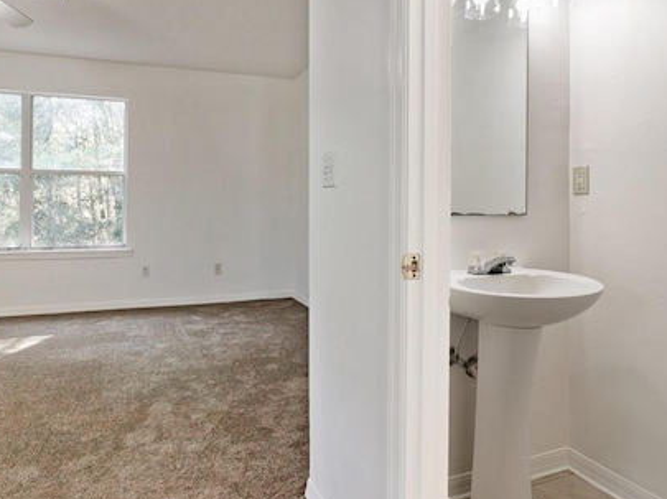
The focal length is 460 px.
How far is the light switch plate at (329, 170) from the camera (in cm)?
142.1
